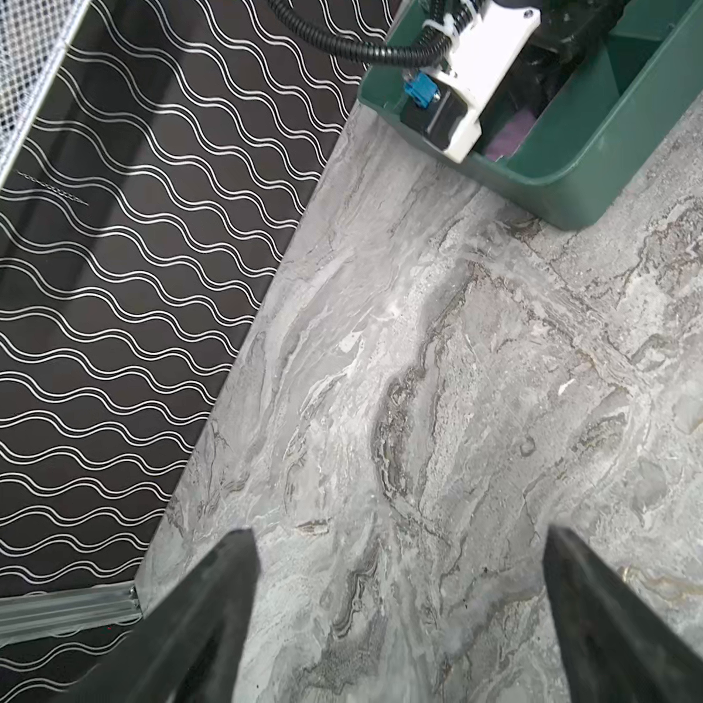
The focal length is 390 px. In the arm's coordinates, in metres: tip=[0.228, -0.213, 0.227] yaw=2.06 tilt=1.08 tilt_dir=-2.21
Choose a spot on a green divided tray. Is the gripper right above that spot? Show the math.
Green divided tray: at (635, 86)
Spot straight below the gripper: (615, 545)
Offset right in the image ≈ 0.085 m
Offset up in the image ≈ 0.234 m
Image right, in the arm's axes = (cos(yaw), sin(yaw)) = (cos(2.06), sin(2.06)) = (-0.470, 0.883)
Image up, in the arm's axes = (-sin(yaw), cos(yaw)) = (-0.883, -0.470)
Move = offset right × image right + offset up × image up = 0.085 × (-0.470, 0.883) + 0.234 × (-0.883, -0.470) = (-0.247, -0.035) m
New position = tip + move = (0.228, -0.213) + (-0.247, -0.035) = (-0.019, -0.248) m
Distance to move = √((-0.247)² + (-0.035)²) = 0.249 m
Lined up (within 0.02 m)? 0.249 ≥ 0.02, so no
